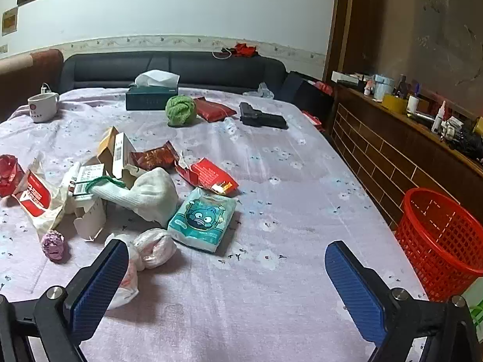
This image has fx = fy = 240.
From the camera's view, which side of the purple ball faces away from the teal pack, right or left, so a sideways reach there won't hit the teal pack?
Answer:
left
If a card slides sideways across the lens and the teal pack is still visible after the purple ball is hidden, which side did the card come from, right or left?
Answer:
left
